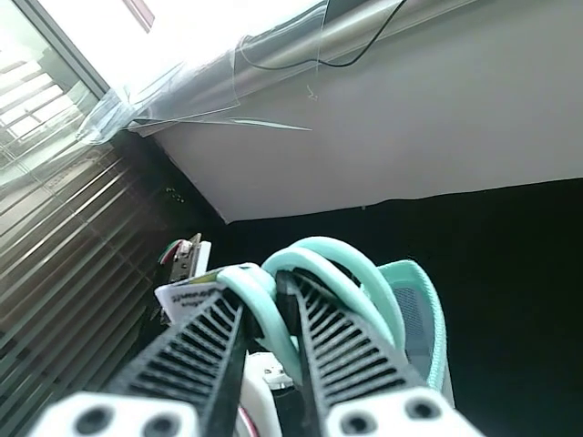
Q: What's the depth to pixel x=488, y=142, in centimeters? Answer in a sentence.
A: The z-distance from the camera to pixel x=488, y=142 is 43.7 cm.
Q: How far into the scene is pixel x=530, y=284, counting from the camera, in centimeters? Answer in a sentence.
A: Relative to the camera, pixel x=530, y=284 sits at a depth of 42.7 cm.
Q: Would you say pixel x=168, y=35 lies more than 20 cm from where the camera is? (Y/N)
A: Y
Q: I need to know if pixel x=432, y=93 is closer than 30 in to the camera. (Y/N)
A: Y
